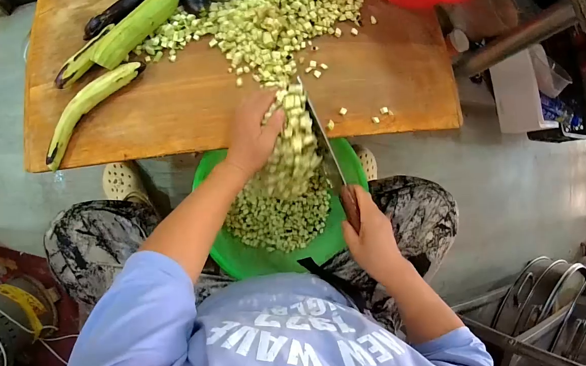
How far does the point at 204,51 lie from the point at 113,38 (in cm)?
15.7

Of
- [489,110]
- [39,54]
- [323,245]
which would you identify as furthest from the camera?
[489,110]

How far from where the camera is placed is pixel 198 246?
36.5cm

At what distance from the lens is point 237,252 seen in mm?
660

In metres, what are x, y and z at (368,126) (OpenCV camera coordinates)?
(0.137, -0.099, 0.546)

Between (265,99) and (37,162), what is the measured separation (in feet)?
1.34

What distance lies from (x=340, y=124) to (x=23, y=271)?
97.4cm

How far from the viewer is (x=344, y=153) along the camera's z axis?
2.206ft

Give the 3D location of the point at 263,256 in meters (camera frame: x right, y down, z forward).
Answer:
(-0.064, 0.163, 0.677)

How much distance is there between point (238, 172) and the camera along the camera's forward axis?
16.74 inches

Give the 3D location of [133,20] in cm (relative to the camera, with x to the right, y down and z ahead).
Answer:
(-24.6, -25.8, 39.6)

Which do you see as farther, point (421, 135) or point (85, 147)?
point (421, 135)

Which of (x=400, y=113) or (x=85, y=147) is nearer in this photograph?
(x=85, y=147)

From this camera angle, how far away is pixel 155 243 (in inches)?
13.51

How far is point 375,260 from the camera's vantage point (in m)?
0.41

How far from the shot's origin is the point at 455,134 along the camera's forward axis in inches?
39.10

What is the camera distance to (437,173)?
1.00m

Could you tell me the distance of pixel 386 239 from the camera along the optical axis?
16.32 inches

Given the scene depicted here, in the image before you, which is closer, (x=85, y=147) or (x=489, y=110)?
(x=85, y=147)

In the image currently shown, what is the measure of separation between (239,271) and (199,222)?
0.25m

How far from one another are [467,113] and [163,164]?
3.236ft

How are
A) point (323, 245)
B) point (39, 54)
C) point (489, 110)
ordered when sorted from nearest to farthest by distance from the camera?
point (39, 54) → point (323, 245) → point (489, 110)

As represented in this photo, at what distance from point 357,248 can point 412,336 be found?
163mm
